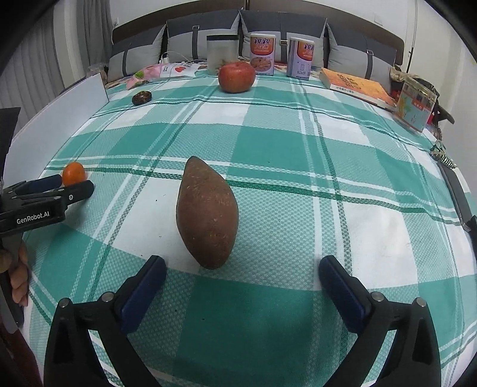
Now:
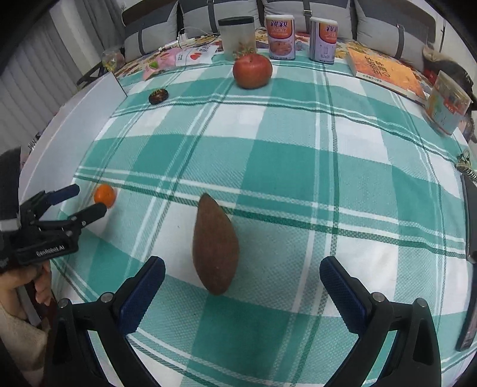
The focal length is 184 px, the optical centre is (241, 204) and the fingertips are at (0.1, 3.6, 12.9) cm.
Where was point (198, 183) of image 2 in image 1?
[182, 159]
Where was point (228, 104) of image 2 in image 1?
[212, 102]
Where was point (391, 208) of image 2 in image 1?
[384, 180]
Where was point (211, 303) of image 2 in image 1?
[201, 287]
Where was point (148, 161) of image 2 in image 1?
[127, 145]
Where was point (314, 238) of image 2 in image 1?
[320, 204]
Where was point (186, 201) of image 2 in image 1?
[167, 176]
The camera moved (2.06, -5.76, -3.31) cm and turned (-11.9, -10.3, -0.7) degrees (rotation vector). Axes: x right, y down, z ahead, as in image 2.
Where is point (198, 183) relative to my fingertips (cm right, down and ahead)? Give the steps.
Match in image 1: (182, 159)
Lens distortion: small
With the camera's turn undone = (182, 159) rotated by (11.9, 10.3, 0.7) degrees = (215, 118)
Parallax in y = 118 - 183 = -65 px
Pixels from centre = 118 - 204 = -86 px
Depth = (focal length * move down - pixels from centre * move ahead) / parallax = (184 * (-5.76) - (-86) * (-3.31)) / (-65) = (-1059.84 - 284.66) / (-65) = -1344.5 / (-65) = 20.7 cm
Right of the camera ~ -5.0 cm
Down from the camera ~ -2.5 cm
From the fingertips = (right, down, depth) - fingertips = (-5.0, -2.5, 20.7) - (0.1, 3.6, 12.9) = (-5.1, -6.1, 7.8) cm
Between the fingers? no
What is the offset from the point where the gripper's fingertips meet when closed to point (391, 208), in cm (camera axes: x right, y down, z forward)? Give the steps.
Match in image 1: (384, 180)
Lens distortion: too large to triangulate
Estimated depth ~ 15.1 cm
Right of the camera ~ 16.3 cm
Down from the camera ~ 0.4 cm
From the fingertips = (right, down, depth) - fingertips = (16.3, 0.4, 15.1) - (0.1, 3.6, 12.9) = (16.2, -3.2, 2.2) cm
Between the fingers? no
